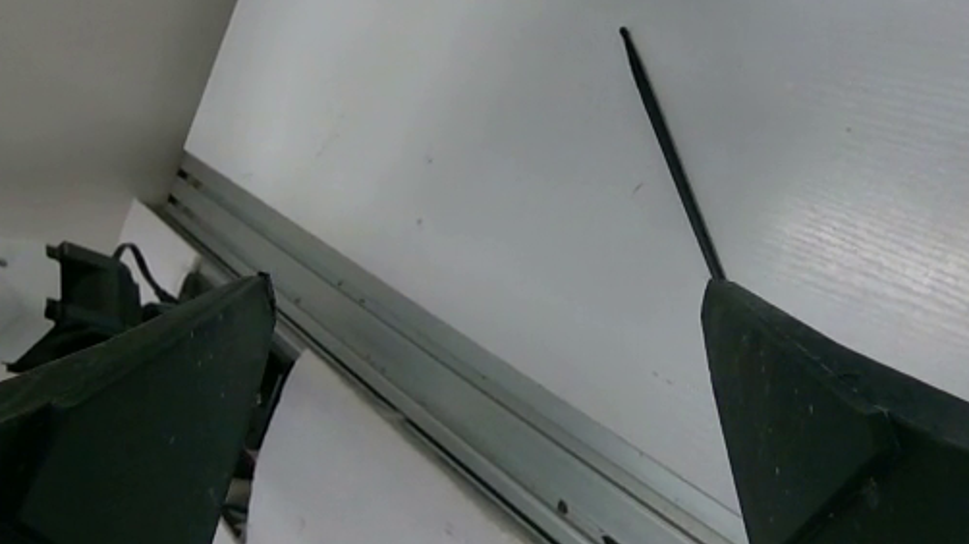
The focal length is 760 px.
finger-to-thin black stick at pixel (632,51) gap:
26.1 centimetres
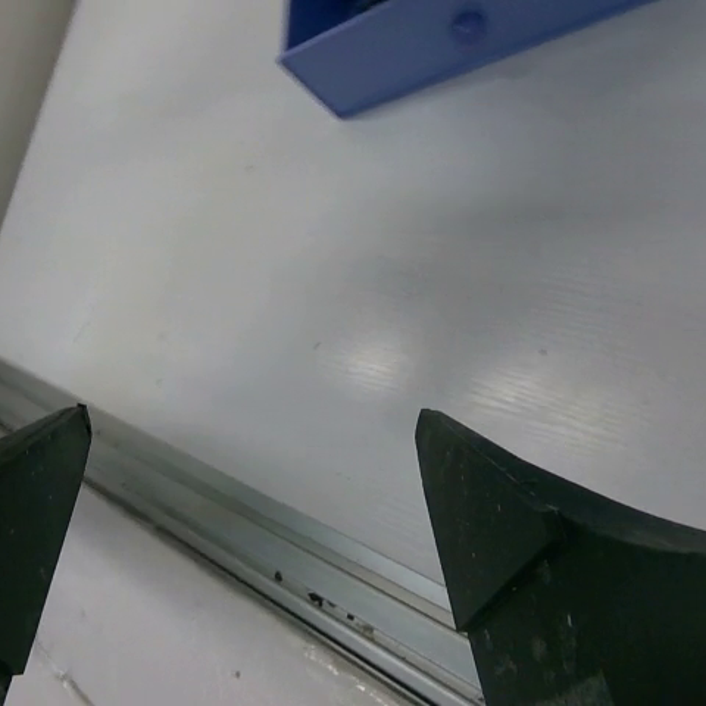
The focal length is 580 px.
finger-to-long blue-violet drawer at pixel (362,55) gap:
30.3 centimetres
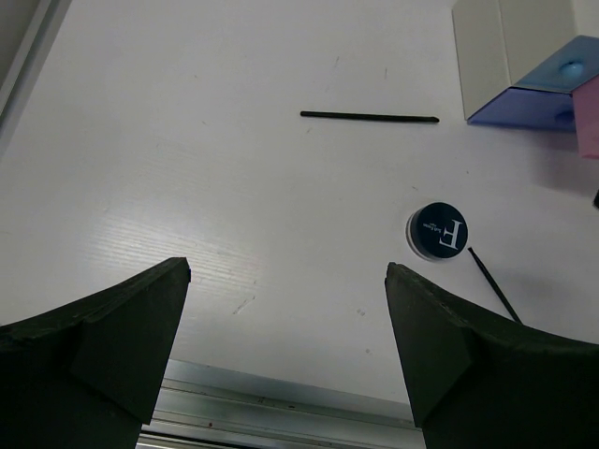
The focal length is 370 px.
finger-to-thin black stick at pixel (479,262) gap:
35.8 centimetres
